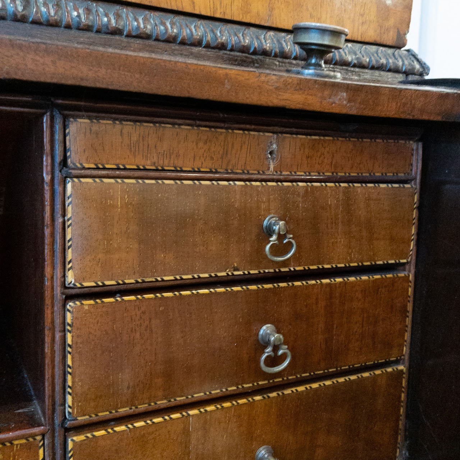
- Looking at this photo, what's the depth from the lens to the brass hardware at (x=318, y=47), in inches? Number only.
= 21.6
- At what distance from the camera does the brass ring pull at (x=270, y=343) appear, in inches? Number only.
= 21.5
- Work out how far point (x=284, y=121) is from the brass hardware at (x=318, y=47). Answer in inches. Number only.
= 2.5
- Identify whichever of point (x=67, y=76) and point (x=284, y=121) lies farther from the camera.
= point (x=284, y=121)
